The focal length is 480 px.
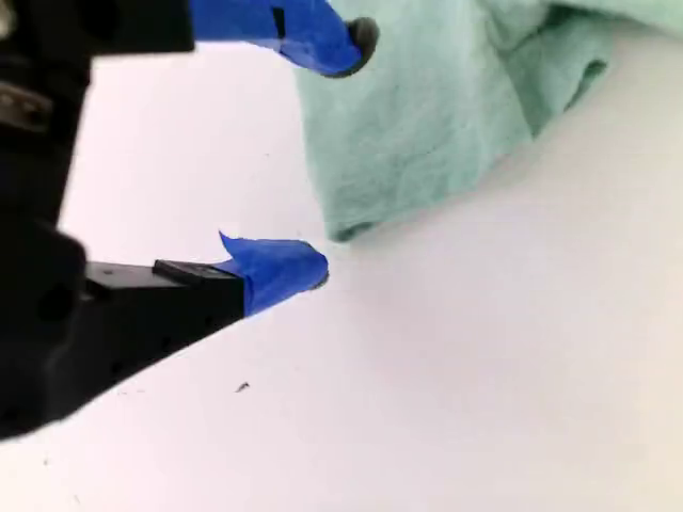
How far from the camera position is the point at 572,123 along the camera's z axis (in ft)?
0.625

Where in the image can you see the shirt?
(448, 106)

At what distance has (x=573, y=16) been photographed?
0.169 metres

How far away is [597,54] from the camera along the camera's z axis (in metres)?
0.168

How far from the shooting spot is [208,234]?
23.4 cm
